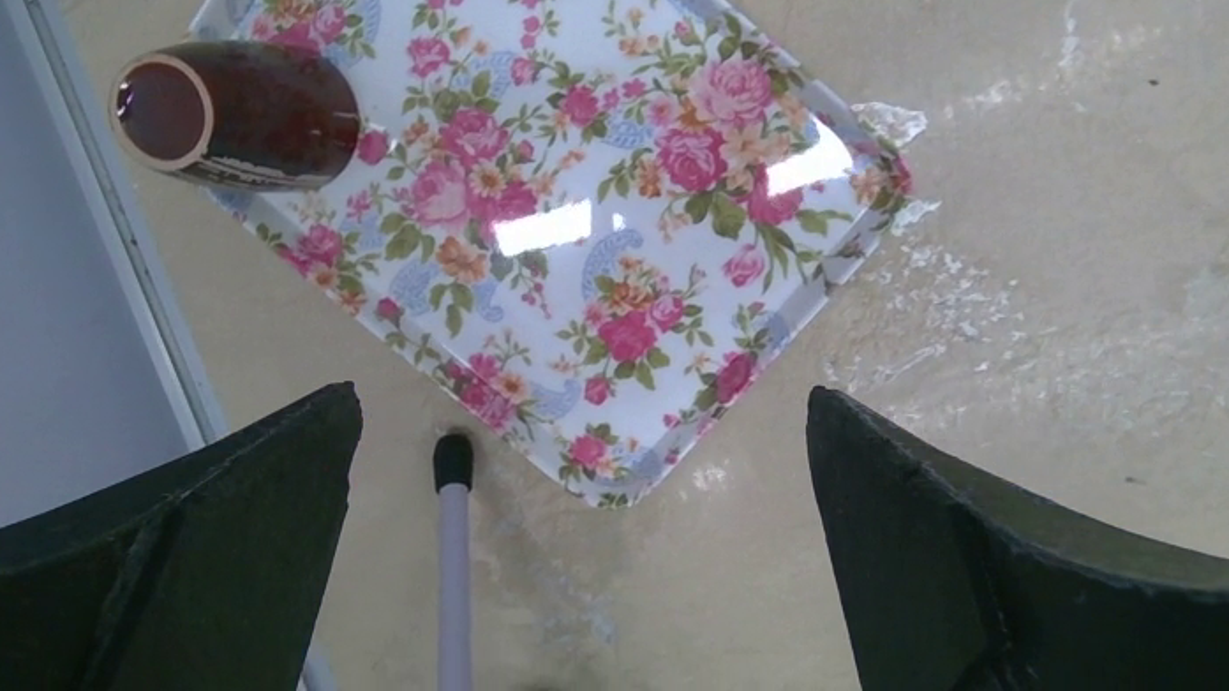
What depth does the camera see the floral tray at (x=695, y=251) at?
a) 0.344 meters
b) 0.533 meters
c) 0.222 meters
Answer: a) 0.344 meters
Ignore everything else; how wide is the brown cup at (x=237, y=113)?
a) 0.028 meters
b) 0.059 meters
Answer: b) 0.059 meters
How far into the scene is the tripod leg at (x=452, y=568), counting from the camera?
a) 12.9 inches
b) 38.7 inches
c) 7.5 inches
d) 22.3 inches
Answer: a) 12.9 inches
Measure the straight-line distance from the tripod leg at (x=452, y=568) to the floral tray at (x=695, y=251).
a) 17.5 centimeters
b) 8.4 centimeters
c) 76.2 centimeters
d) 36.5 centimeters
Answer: a) 17.5 centimeters
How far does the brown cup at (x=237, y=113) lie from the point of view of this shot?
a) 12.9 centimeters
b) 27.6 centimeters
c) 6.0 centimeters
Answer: b) 27.6 centimeters
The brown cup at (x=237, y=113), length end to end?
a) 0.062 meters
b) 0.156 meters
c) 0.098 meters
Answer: c) 0.098 meters
